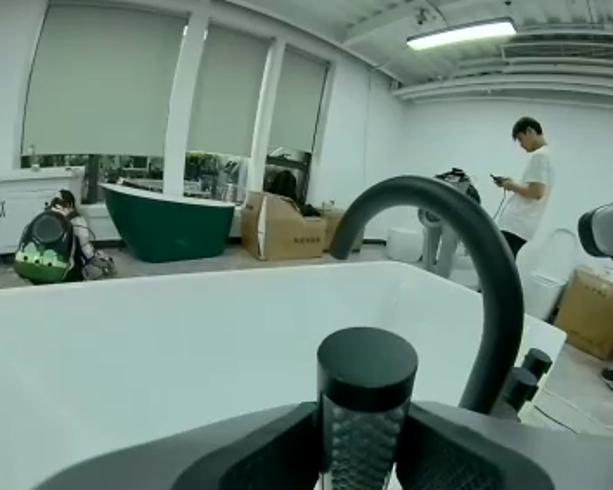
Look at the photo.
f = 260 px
Say how far the spot at x=329, y=99 is from the faucet seen at x=497, y=290. A rough figure will do. Write numbers in words.
Answer:
Three hundred seventy centimetres
Say how far the spot at x=200, y=232 is from the spot at x=551, y=106. A rough figure will do. Write numbers in words.
Answer:
Four hundred four centimetres
Say how far the spot at x=163, y=404 is from the spot at x=236, y=177. A rough figure will do. Write numbers in words.
Answer:
Two hundred ninety-two centimetres
Say how far the spot at x=296, y=251 is from the spot at x=354, y=80. A rough figure will do. Write numbers in words.
Answer:
Two hundred fifty-two centimetres
Tell me: the spot at x=163, y=404 or the faucet seen at x=497, y=290, which is nearer the camera?
Answer:
The faucet seen at x=497, y=290
Taking 620 centimetres as the threshold, is the spot at x=296, y=251 beyond it from the camera? Yes or no?
Answer:
No
Given the spot at x=329, y=99 and the spot at x=200, y=232, return the one farther from the camera.
Answer:
The spot at x=329, y=99
I want to know how far the spot at x=551, y=106 is from the camera. A rough figure will do. Write numbers in words.
Answer:
Two hundred nine centimetres
